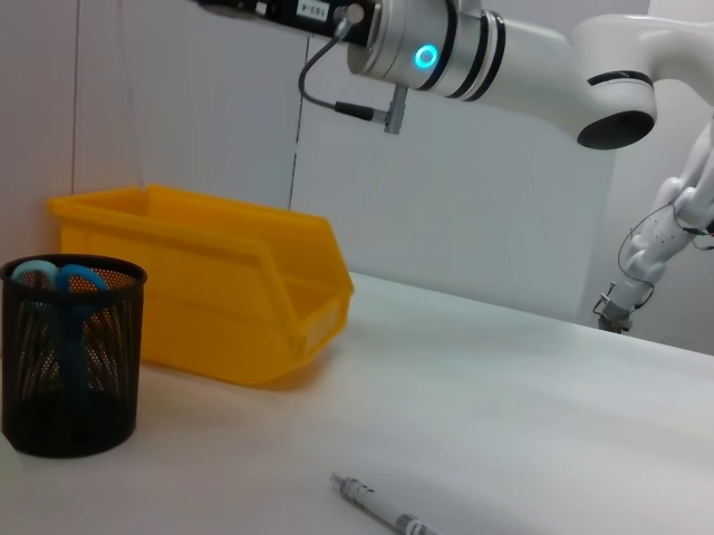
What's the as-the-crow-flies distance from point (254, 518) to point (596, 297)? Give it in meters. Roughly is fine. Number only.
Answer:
2.36
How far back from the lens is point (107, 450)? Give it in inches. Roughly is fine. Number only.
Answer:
16
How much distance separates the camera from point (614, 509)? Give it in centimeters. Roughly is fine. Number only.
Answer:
43
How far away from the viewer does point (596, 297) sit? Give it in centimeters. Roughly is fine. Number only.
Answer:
253
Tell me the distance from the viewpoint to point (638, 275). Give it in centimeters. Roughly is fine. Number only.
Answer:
188
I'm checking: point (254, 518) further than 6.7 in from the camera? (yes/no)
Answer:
Yes
